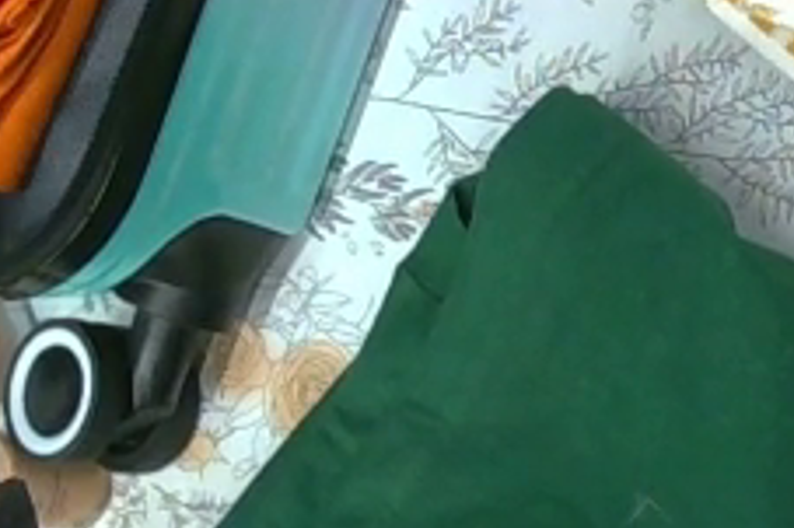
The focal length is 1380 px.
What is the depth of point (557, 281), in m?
0.392
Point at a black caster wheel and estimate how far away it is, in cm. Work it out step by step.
Location: (71, 368)
Endpoints: (68, 323), (68, 459)
Apparent size = 459 - 323 = 136 px
Physical size ~ 4.9 cm
Depth = focal length * physical size / apparent size = 1380 * 4.9 / 136 = 49.7 cm
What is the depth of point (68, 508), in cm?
52.0
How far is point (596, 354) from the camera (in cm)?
39.2
